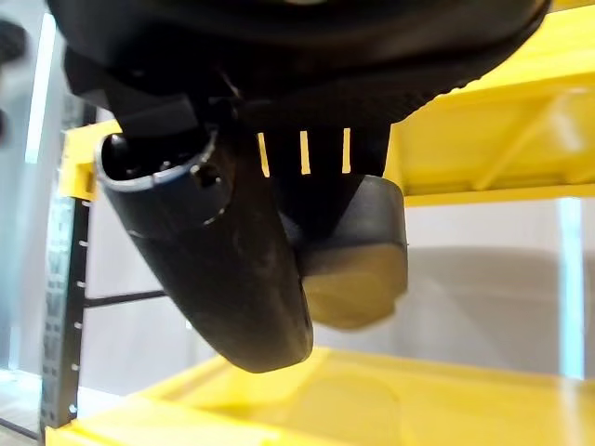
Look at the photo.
From the viewpoint of this photo, the surface at (381, 19) is 4 centimetres away.
The straight-line distance between the surface at (381, 19) and the surface at (117, 60) is 4 centimetres.
From the camera, the surface at (272, 342) is more distant than the surface at (216, 185) by 3 centimetres.
Along the camera's viewing axis, the surface at (117, 60) is 5 centimetres out.
The surface at (200, 207) is at a depth of 6 centimetres.
The surface at (251, 361) and the surface at (200, 207) sit about 6 centimetres from each other.
